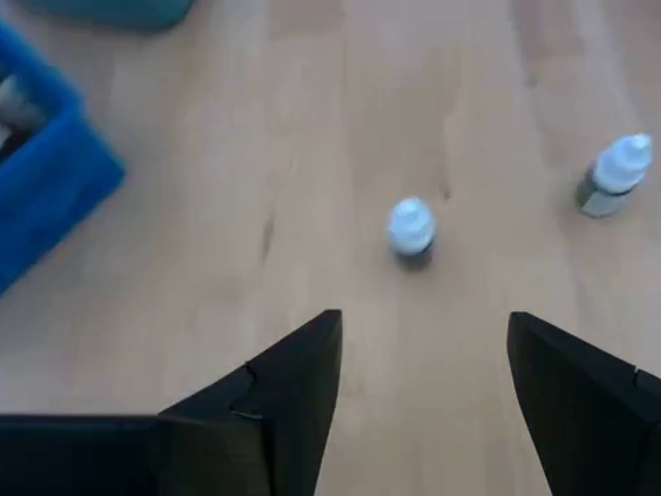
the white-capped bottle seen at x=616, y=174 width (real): 1.7 cm
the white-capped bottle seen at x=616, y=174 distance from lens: 17.2 cm
